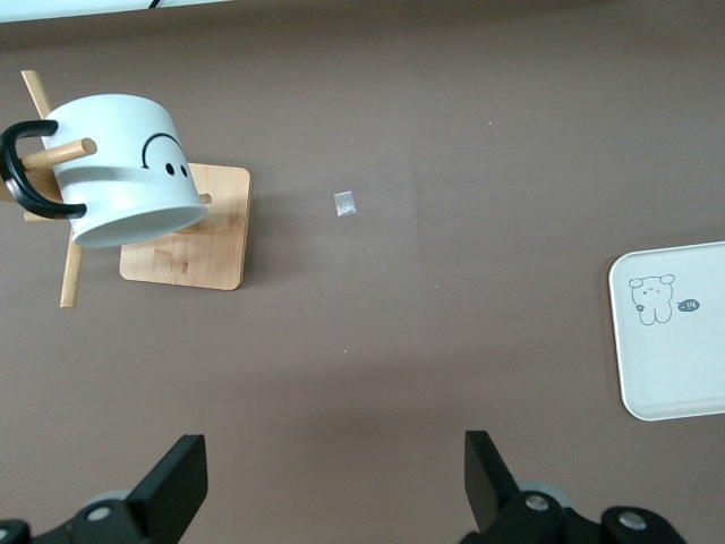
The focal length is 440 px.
**Question:** What's the camera depth reading for the point at 605,341?
**Answer:** It's roughly 568 mm from the lens.

**Question:** Of the tiny pale scrap at 346,203 and the cup at 119,171, which has the smaller depth?
**Answer:** It looks like the cup is nearer.

**Question:** What distance is the point at 133,275 from the camera at?
**Answer:** Close to 573 mm.

**Question:** Does the point at 1,173 or the point at 513,24 sit farther from the camera?
**Answer:** The farther one is the point at 513,24.

**Question:** Estimate how far from the lens the point at 484,373 is.
**Answer:** The camera is 571 mm from the point at 484,373.

**Question:** How far apart are the tiny pale scrap at 346,203 and the cup at 119,171 in real space, point to point?
**Answer:** Around 316 mm, point to point.

